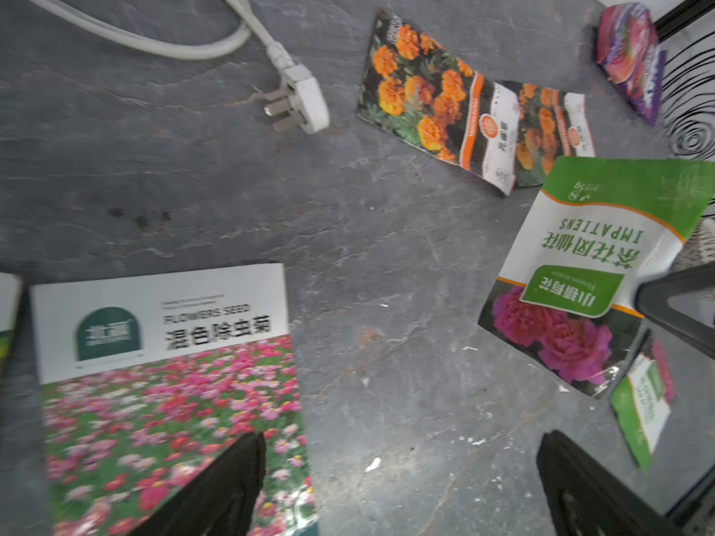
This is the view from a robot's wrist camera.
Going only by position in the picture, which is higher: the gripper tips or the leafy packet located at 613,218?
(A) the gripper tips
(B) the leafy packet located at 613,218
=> (B) the leafy packet located at 613,218
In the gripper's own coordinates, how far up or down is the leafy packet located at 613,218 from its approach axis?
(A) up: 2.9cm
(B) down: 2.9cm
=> (A) up: 2.9cm
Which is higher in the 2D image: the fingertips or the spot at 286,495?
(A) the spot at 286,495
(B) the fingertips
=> (B) the fingertips
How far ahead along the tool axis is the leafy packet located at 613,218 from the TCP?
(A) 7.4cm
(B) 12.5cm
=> (B) 12.5cm
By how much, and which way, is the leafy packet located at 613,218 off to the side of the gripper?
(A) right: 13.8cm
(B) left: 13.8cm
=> (A) right: 13.8cm
